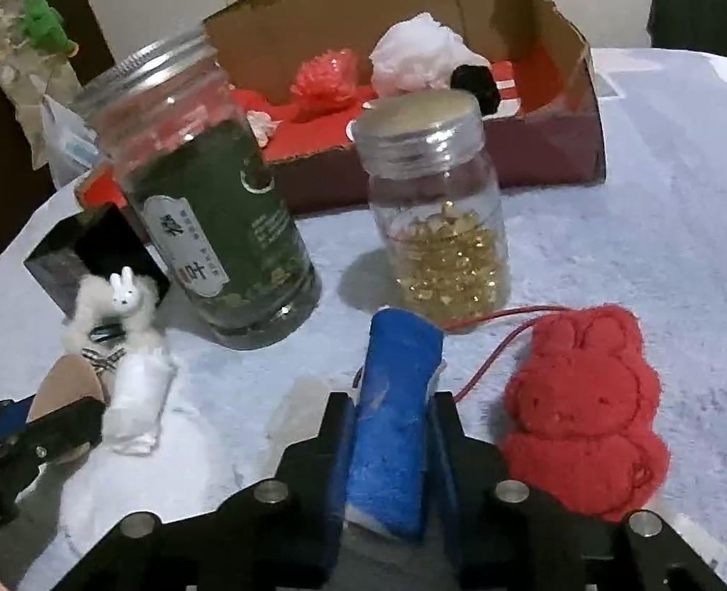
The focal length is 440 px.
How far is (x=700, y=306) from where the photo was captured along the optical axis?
0.409 ft

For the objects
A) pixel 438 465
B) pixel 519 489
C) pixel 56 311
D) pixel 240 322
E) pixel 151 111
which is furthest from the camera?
pixel 56 311

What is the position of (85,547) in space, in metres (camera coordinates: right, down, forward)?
(-0.112, 0.100, 0.128)

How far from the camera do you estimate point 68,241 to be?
0.632 ft

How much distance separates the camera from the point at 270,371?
6.73 inches

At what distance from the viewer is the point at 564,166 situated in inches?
7.50

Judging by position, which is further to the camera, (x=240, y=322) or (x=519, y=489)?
(x=240, y=322)

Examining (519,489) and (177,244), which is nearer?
(519,489)

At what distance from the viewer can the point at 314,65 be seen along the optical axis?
35.8 cm

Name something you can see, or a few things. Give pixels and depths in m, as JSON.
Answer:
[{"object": "blue roll", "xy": [395, 417], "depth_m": 0.118}]

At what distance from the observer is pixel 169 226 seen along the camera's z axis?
14.5cm

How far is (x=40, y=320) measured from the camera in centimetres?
28.5

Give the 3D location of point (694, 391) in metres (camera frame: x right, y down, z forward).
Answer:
(0.101, 0.030, 0.105)

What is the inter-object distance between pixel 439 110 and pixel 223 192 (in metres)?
0.08

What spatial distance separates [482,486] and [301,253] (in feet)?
0.42

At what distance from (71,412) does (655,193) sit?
288 millimetres

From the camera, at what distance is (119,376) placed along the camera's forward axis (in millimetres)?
169

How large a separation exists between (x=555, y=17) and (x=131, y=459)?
1.061ft
